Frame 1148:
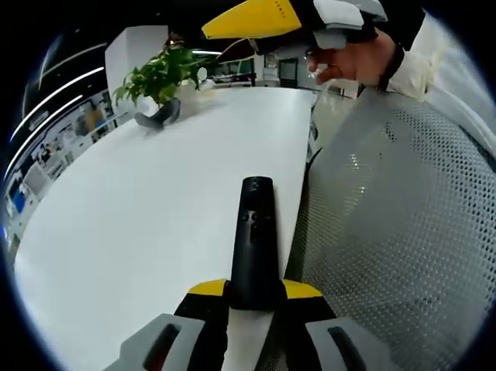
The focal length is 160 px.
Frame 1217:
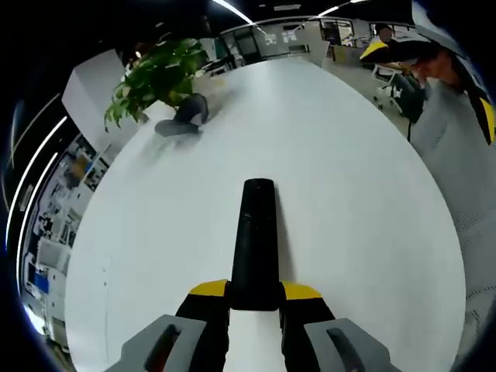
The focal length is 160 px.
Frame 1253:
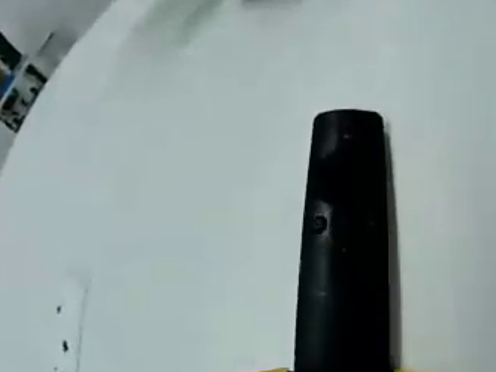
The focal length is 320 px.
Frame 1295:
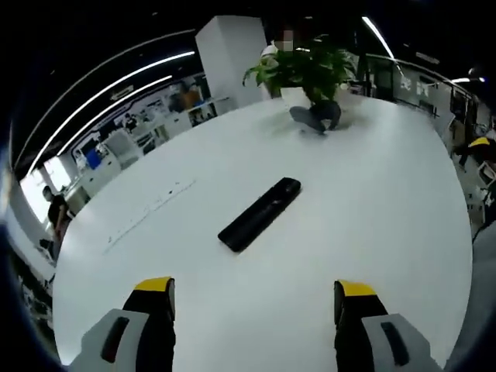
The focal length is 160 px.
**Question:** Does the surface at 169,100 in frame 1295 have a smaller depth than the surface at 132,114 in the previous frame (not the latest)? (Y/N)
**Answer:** N

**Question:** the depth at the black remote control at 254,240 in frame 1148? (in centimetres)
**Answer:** Approx. 13.2 centimetres

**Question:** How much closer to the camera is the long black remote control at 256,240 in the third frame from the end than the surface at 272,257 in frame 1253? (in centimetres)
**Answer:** 3.6 centimetres

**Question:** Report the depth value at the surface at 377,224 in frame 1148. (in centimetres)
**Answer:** Approx. 10.0 centimetres

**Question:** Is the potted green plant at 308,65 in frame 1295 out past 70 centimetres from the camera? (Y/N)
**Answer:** N

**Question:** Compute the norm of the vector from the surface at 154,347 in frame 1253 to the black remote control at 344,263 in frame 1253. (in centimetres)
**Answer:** Approx. 14.2 centimetres

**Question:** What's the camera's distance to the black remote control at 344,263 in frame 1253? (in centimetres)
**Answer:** Approx. 12.0 centimetres

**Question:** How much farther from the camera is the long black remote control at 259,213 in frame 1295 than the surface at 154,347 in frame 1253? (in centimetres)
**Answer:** 5.5 centimetres

